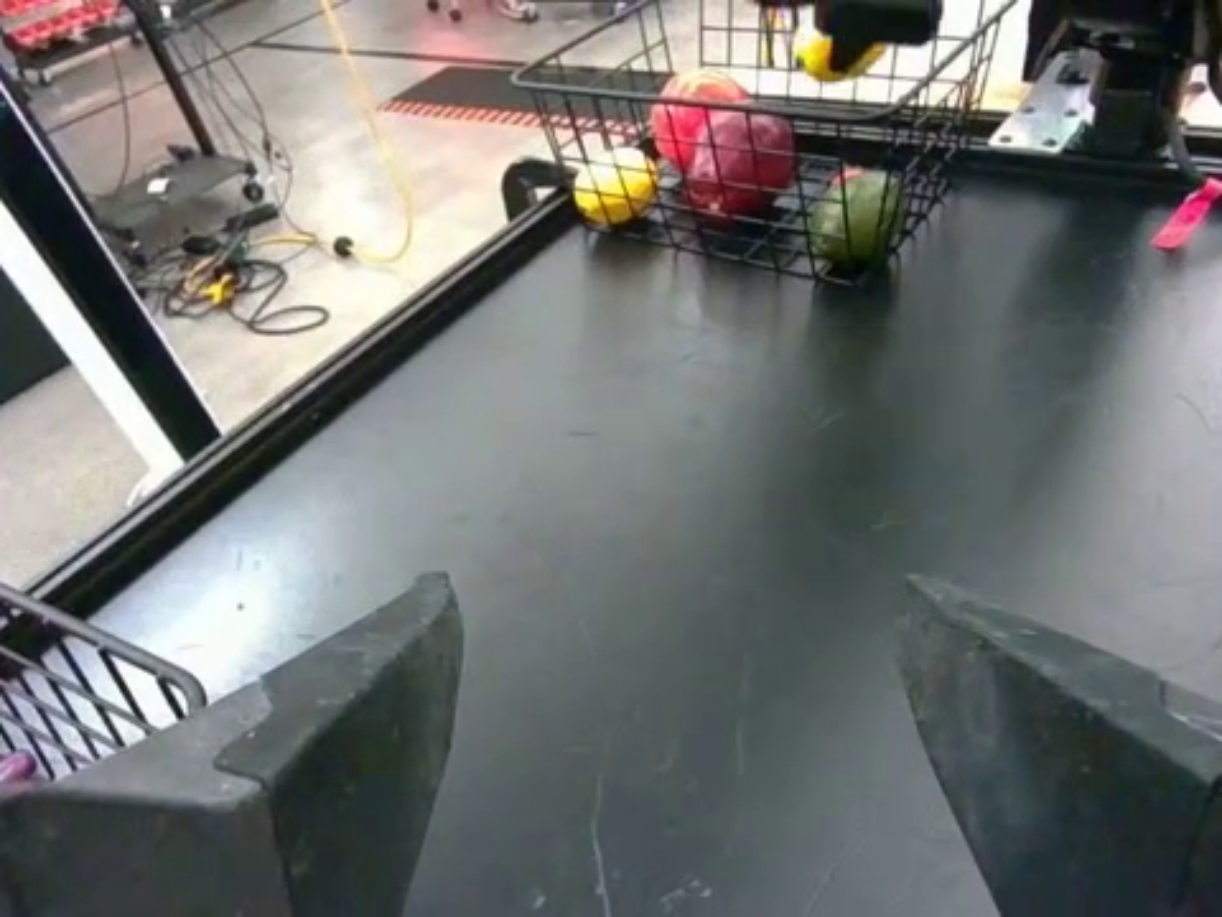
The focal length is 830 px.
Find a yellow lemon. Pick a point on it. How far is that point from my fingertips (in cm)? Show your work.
Where the fingertips would meet: at (684, 610), depth ≈ 11.0 cm
Yellow lemon: at (614, 182), depth ≈ 62.2 cm
Forward = object depth - fingertip depth = 62.2 - 11.0 = 51.2 cm
Right of the fingertips ≈ -0.5 cm
Down from the fingertips ≈ -23.3 cm
Straight-line distance = √(forward² + right² + down²) = √(51.2² + (-0.5)² + (-23.3)²) = 56.3 cm
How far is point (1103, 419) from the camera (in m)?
0.410
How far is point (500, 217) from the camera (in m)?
2.721
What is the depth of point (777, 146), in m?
0.581
